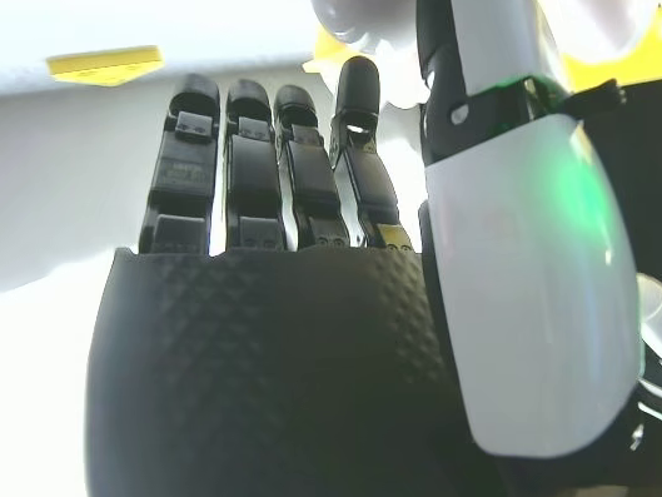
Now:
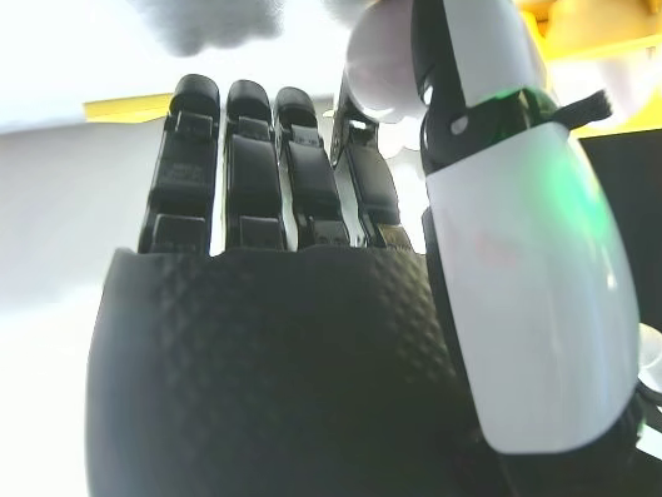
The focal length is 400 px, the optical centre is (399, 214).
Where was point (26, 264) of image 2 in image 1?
[7, 237]
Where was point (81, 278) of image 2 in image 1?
[65, 251]
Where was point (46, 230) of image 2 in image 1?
[26, 202]
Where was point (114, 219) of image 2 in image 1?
[97, 191]
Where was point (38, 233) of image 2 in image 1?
[17, 205]
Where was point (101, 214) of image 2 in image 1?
[84, 186]
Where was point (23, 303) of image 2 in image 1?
[5, 277]
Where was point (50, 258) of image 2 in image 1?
[32, 231]
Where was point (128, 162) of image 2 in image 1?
[109, 131]
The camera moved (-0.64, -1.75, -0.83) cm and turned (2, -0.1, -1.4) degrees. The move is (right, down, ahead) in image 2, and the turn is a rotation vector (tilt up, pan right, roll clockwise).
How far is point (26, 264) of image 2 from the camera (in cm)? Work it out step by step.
Same point in image 1: (7, 237)
Lens distortion: too large to triangulate
Estimated depth ~ 27.1 cm
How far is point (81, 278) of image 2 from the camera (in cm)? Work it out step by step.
Same point in image 1: (65, 251)
Lens distortion: too large to triangulate
Estimated depth ~ 29.1 cm
